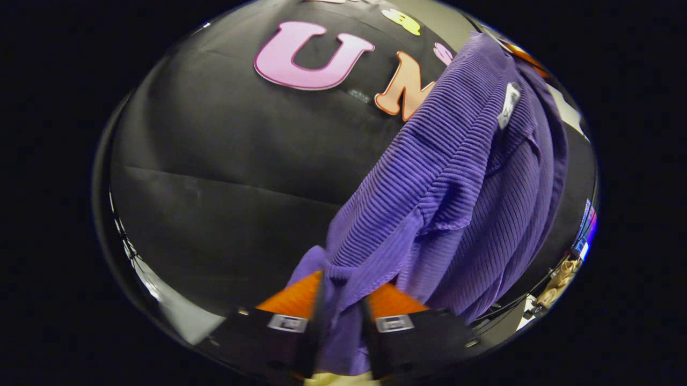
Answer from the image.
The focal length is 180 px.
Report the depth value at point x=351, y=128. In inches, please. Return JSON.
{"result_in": 15.2}
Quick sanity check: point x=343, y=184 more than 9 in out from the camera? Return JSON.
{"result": true}
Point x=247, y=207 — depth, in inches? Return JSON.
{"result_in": 13.4}
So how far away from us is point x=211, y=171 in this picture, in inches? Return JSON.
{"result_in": 10.7}
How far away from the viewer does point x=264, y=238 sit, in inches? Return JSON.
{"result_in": 15.3}
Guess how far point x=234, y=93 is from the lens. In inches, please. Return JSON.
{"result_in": 9.0}
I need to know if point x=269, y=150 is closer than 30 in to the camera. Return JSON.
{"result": true}
